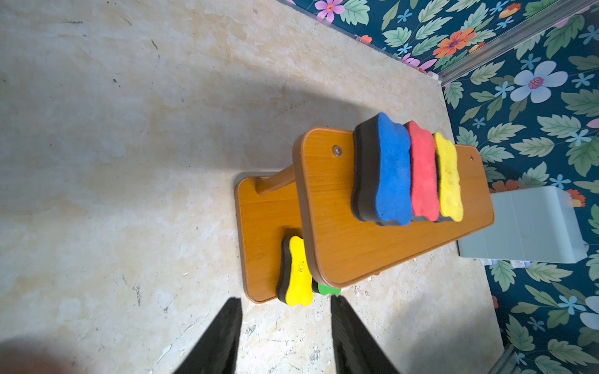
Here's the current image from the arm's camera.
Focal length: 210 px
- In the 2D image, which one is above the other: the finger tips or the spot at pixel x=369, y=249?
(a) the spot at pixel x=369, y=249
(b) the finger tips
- (a) the spot at pixel x=369, y=249
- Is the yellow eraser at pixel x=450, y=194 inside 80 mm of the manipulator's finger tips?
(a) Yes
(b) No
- (b) No
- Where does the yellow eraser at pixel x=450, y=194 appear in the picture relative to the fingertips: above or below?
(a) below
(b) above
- (b) above
